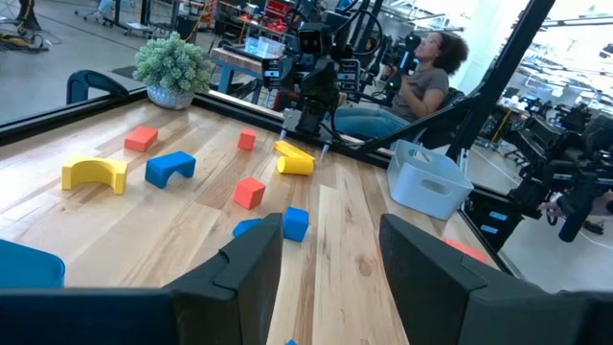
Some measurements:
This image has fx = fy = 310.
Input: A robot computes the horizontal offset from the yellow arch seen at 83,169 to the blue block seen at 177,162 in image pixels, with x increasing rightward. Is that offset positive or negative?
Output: Positive.
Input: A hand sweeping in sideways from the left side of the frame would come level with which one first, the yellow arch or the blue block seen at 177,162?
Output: The yellow arch.
